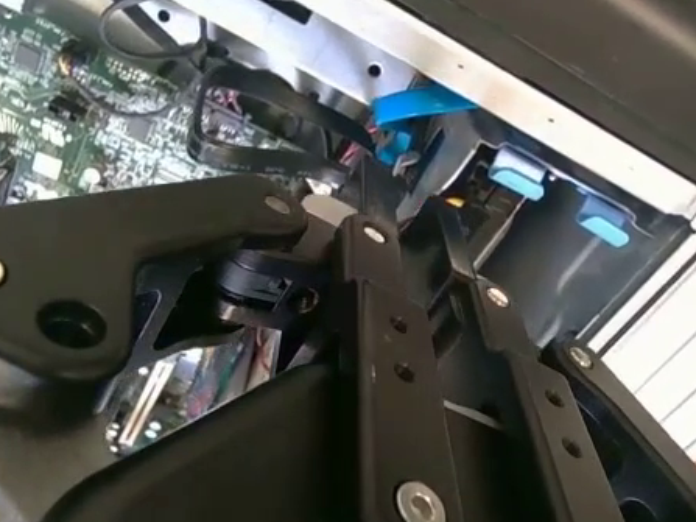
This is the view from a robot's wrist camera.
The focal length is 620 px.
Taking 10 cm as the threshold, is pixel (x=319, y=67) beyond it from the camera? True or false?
True
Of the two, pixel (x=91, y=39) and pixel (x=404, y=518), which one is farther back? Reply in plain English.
Pixel (x=91, y=39) lies farther out.
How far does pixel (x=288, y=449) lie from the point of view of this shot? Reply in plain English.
Roughly 7.6 cm.
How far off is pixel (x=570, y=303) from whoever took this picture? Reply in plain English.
22.6 cm from the camera.
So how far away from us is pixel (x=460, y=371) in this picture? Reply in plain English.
11.2 cm from the camera.
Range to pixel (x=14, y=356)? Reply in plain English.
Pixel (x=14, y=356) sits about 6.5 cm away.
